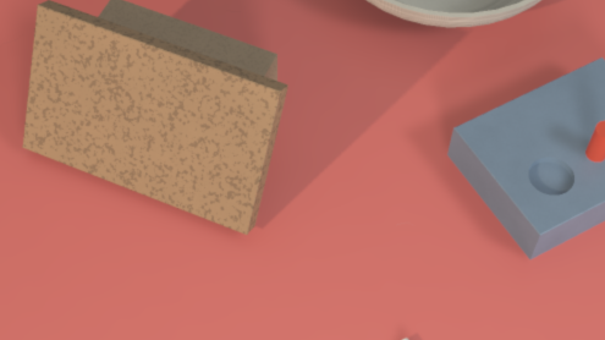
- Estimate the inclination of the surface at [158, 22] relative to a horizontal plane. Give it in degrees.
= 0
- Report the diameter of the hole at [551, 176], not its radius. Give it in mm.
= 24
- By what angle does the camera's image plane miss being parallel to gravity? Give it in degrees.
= 55
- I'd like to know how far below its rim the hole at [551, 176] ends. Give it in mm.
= 4
